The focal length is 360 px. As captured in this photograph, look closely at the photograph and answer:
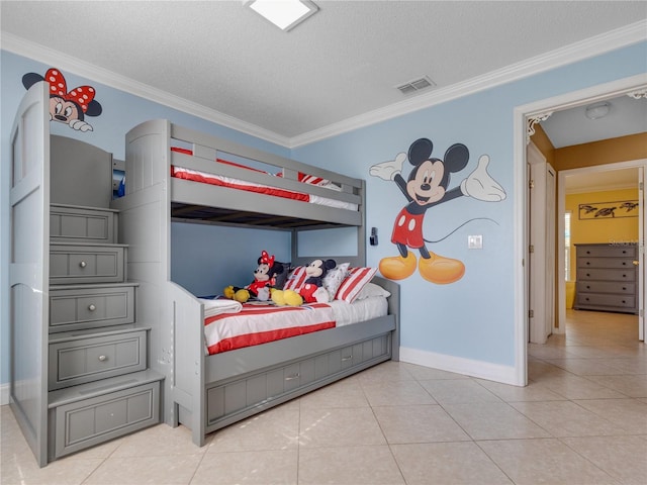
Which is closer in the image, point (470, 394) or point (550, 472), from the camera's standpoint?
point (550, 472)

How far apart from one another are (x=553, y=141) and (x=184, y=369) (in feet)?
15.5

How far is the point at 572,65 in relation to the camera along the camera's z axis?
2447 millimetres

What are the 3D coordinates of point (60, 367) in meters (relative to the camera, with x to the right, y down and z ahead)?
(-1.33, 0.63, 1.80)

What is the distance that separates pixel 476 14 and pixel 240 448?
2.69 m

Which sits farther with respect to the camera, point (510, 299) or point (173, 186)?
point (510, 299)

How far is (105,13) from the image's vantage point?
2.05 m

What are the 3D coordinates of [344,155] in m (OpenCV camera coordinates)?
(0.22, -0.91, 3.74)

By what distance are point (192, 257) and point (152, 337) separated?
1246 millimetres

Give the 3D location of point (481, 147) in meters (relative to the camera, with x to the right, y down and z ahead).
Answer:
(1.26, -0.76, 2.85)

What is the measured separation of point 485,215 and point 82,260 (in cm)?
282

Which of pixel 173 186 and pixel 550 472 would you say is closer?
pixel 550 472

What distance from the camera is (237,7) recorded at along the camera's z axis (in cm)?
202

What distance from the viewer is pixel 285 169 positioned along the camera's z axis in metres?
2.75

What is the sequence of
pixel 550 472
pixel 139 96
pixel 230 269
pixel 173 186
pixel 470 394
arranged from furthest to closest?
1. pixel 230 269
2. pixel 139 96
3. pixel 470 394
4. pixel 173 186
5. pixel 550 472

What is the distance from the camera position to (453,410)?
7.22 ft

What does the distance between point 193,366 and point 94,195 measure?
1.56m

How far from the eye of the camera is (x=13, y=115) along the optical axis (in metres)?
2.33

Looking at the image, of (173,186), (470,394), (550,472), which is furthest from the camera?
(470,394)

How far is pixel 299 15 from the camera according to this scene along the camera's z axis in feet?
6.81

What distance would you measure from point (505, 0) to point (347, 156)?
1.95m

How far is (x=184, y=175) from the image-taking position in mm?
2090

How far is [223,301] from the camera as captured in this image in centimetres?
212
